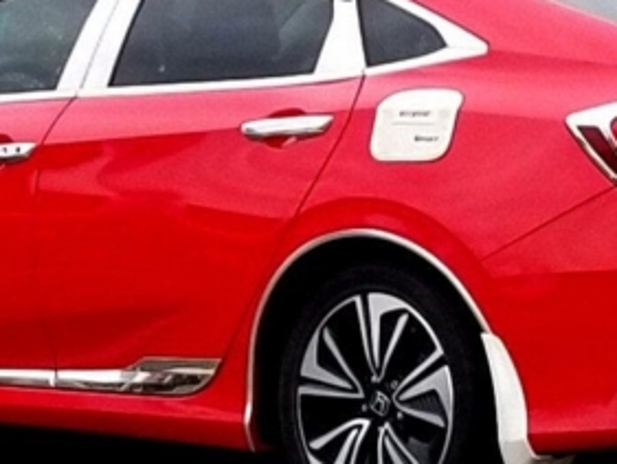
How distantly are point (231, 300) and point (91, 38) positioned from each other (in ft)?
3.16

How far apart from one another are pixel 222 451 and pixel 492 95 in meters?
2.39

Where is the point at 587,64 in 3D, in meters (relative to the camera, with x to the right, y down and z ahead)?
(0.63, -0.38, 6.25)

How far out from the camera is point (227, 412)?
6.78 meters

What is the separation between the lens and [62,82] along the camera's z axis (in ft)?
24.0

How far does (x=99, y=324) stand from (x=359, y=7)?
1052mm

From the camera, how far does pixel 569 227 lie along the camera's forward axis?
6076 mm

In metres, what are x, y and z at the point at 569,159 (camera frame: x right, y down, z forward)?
(0.57, -0.16, 6.09)

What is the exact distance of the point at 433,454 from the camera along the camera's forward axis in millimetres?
6361

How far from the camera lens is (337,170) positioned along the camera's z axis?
652cm

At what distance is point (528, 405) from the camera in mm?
6135

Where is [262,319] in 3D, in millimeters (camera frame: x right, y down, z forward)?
(-111, 211, 6698)

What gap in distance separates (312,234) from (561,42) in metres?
0.74

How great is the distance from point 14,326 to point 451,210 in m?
1.51

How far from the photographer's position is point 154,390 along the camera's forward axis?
6957 mm

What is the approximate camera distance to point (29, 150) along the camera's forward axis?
23.7 ft

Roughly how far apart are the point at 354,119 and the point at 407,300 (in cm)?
47

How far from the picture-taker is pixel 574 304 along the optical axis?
6.06 meters
